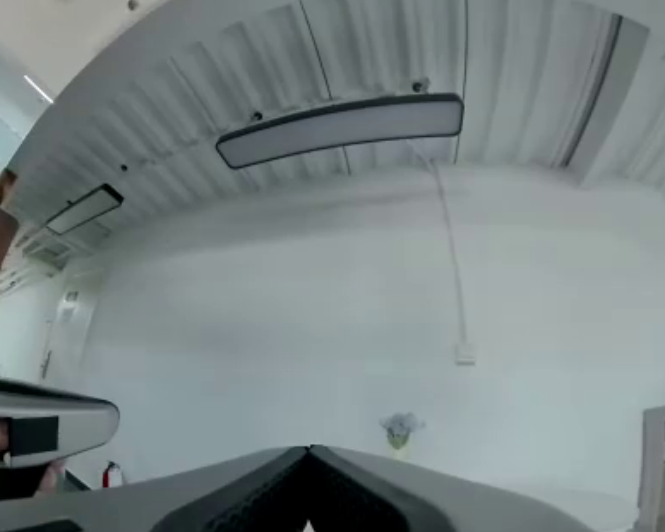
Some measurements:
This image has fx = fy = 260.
<question>please estimate depth for the surface at [391, 328]
(Unit: metres) Answer in JSON.</question>
<answer>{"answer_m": 1.26}</answer>
<question>please estimate depth for the surface at [352, 131]
(Unit: metres) Answer in JSON.</question>
<answer>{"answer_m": 1.22}</answer>
<question>please estimate depth for the surface at [316, 222]
(Unit: metres) Answer in JSON.</question>
<answer>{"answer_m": 1.75}</answer>
<question>please estimate depth for the surface at [137, 155]
(Unit: metres) Answer in JSON.</question>
<answer>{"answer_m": 1.67}</answer>
<question>please estimate depth for the surface at [475, 421]
(Unit: metres) Answer in JSON.</question>
<answer>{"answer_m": 0.94}</answer>
<question>please estimate depth for the surface at [374, 136]
(Unit: metres) Answer in JSON.</question>
<answer>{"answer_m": 1.24}</answer>
